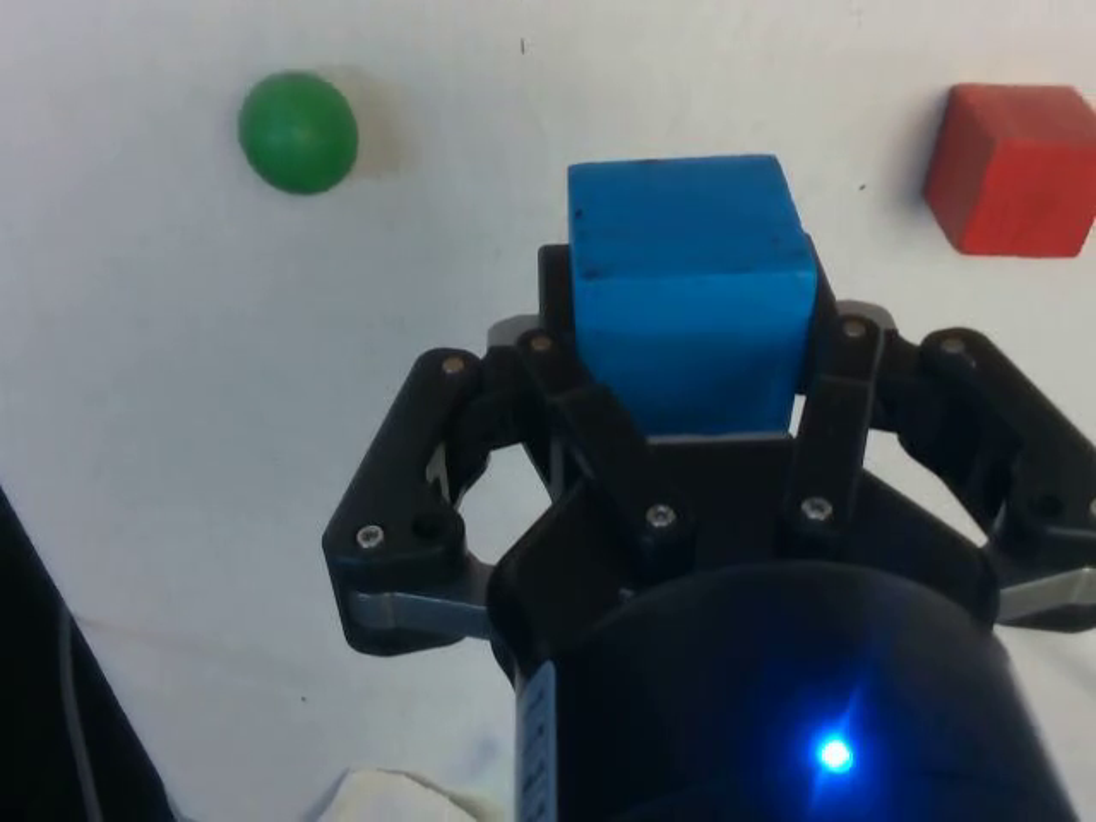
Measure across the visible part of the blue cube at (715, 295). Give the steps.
True size: about 4.1 cm
Edges: (575, 302), (814, 291)
Size in pixels = sqrt((814 - 575)^2 + (302 - 291)^2) = 239 px
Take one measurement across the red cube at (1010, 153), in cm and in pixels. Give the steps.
True size: about 6.5 cm
Edges: (1009, 254), (1012, 86)
Size in pixels = sqrt((1012 - 1009)^2 + (254 - 86)^2) = 168 px
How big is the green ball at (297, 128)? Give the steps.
True size: about 4.2 cm
Edges: (297, 72), (297, 192)
Size in pixels = 192 - 72 = 120 px
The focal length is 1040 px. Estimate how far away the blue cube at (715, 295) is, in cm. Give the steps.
Distance from the camera = focal length * true size / size in pixels = 1040 * 4.1 / 239 = 17.8 cm
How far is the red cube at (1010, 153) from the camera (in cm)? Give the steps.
Distance from the camera = focal length * true size / size in pixels = 1040 * 6.5 / 168 = 40.2 cm
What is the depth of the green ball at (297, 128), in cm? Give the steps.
Distance from the camera = focal length * true size / size in pixels = 1040 * 4.2 / 120 = 36.4 cm
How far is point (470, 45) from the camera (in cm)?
39.7
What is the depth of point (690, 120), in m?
0.419
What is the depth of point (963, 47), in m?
0.402
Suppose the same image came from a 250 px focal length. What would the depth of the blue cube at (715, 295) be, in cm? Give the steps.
Distance from the camera = focal length * true size / size in pixels = 250 * 4.1 / 239 = 4.3 cm
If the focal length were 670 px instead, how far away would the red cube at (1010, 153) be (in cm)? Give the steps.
Distance from the camera = focal length * true size / size in pixels = 670 * 6.5 / 168 = 25.9 cm
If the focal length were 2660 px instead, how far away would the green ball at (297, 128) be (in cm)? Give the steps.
Distance from the camera = focal length * true size / size in pixels = 2660 * 4.2 / 120 = 93.1 cm
